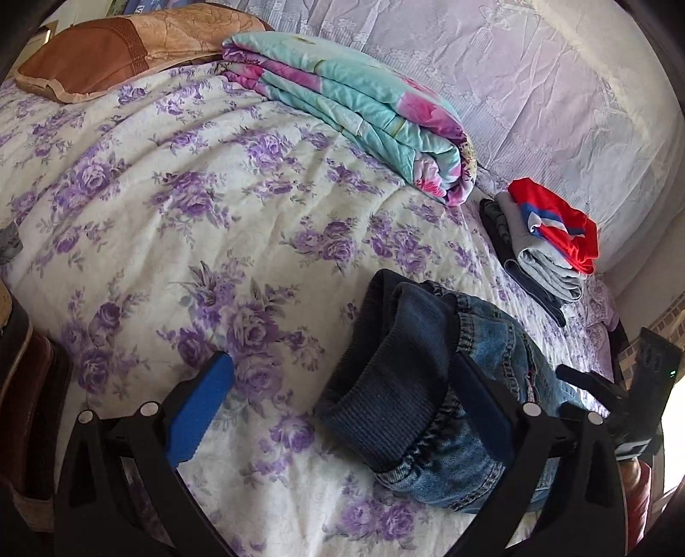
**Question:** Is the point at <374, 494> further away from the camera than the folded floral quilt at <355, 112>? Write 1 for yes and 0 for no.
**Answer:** 0

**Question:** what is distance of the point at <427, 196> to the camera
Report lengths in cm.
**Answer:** approximately 33.3 cm

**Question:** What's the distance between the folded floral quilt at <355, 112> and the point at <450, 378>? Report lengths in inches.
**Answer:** approximately 13.5 in

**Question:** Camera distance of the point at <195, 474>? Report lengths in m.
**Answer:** approximately 0.066 m

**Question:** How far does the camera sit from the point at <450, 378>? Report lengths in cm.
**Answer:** approximately 10.2 cm

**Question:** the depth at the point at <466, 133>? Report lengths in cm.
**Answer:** approximately 29.1 cm

